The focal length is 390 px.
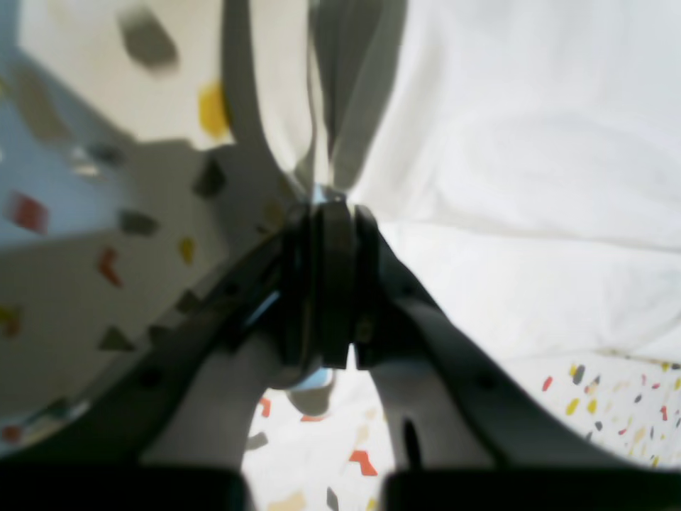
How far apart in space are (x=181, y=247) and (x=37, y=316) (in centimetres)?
4.5

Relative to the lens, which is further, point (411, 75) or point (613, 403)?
point (613, 403)

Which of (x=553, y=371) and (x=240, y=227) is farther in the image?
(x=553, y=371)

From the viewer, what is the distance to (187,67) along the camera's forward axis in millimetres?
117

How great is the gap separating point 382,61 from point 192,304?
105mm

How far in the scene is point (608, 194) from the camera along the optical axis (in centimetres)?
22.6

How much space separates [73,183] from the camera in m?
0.108

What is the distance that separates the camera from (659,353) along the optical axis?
0.994ft

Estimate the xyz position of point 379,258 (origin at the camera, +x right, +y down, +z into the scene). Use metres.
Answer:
(0.009, 0.001, 0.095)

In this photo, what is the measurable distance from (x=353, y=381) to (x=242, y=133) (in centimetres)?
10.9

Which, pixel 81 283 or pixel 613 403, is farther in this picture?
pixel 613 403

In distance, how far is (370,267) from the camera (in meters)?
0.095

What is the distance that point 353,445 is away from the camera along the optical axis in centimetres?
17.1

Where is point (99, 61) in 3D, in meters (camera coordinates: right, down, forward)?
(-0.068, -0.054, 0.106)

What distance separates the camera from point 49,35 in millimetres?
99

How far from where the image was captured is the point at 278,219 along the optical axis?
139 millimetres

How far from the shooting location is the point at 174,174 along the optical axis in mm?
120

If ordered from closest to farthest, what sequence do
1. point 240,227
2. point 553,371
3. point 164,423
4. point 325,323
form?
point 164,423
point 325,323
point 240,227
point 553,371

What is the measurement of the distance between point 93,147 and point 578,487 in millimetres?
130

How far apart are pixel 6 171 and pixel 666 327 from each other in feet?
1.298

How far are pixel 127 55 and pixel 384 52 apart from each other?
3.14 inches

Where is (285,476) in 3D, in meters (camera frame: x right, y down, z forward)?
(-0.023, 0.091, 0.156)

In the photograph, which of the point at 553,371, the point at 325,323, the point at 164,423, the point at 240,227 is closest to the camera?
the point at 164,423
